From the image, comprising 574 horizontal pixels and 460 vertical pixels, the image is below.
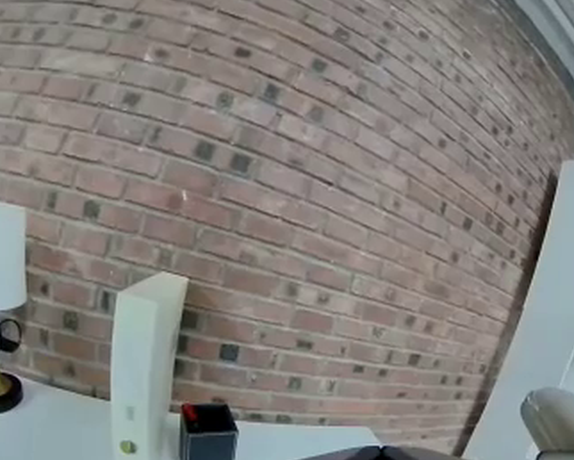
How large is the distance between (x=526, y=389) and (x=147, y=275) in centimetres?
116.0

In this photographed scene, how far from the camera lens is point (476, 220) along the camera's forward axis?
731 millimetres

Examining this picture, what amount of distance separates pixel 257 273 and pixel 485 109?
87.9cm

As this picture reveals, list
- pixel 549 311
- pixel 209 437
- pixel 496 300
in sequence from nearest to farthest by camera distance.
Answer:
1. pixel 209 437
2. pixel 549 311
3. pixel 496 300

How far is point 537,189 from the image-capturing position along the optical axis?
794mm

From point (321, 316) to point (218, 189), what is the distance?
37.1cm

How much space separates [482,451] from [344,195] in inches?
41.11

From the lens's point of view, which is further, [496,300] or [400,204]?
[496,300]

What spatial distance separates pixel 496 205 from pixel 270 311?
803 millimetres

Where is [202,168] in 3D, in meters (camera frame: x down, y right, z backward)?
(-0.131, -0.178, -0.611)

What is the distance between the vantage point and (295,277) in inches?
24.99

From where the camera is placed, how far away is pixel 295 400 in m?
0.621

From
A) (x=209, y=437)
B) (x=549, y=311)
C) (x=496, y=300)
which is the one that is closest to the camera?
(x=209, y=437)

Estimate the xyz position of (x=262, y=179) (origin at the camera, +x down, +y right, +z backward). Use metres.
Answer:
(-0.110, -0.053, -0.630)

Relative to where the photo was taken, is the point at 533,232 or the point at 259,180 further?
the point at 533,232

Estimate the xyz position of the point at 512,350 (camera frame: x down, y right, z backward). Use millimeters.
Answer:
(401, 794, -663)

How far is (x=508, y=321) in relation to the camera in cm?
76.2

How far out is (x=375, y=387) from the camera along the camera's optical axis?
660 millimetres

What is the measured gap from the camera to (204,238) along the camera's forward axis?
607 millimetres

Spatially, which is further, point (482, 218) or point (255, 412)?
point (482, 218)

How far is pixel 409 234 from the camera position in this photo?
0.687 m

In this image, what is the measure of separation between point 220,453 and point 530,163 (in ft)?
4.289

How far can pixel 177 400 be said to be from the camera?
57.7 cm
